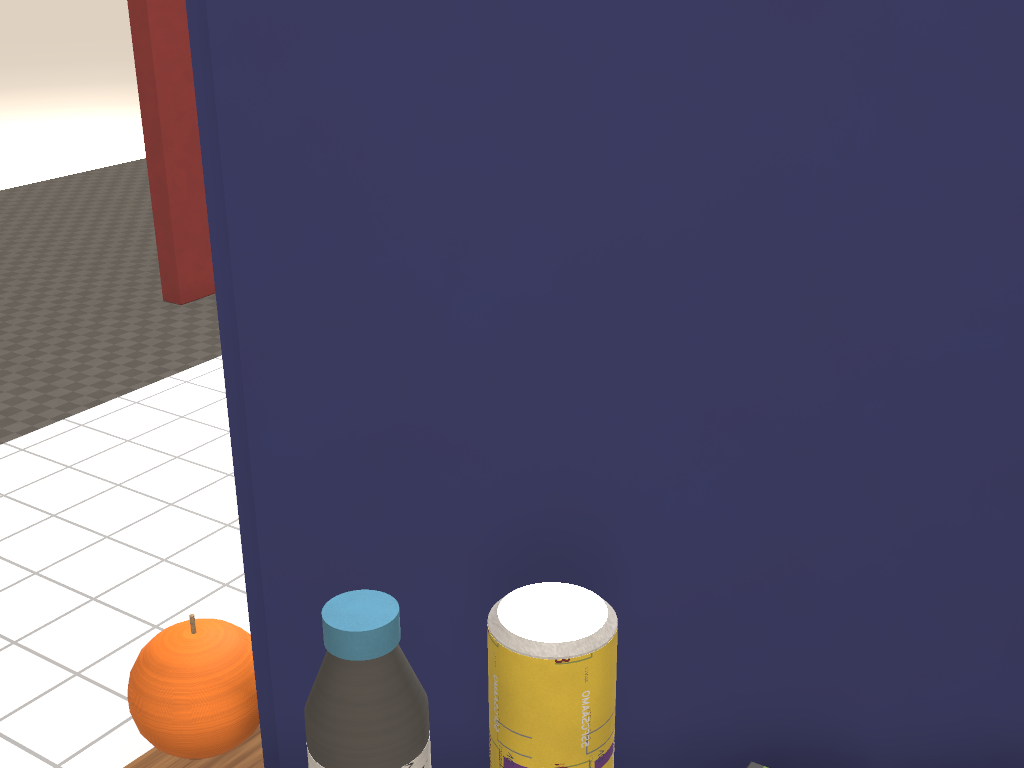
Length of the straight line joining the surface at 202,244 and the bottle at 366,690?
roughly 3.524 metres
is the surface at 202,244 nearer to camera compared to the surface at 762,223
nope
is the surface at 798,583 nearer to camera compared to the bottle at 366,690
nope
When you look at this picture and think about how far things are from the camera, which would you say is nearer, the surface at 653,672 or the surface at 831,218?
the surface at 831,218
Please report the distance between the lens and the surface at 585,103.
roughly 0.479 metres
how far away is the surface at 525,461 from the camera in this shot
roughly 0.537 metres
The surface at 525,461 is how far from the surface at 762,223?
roughly 0.143 metres
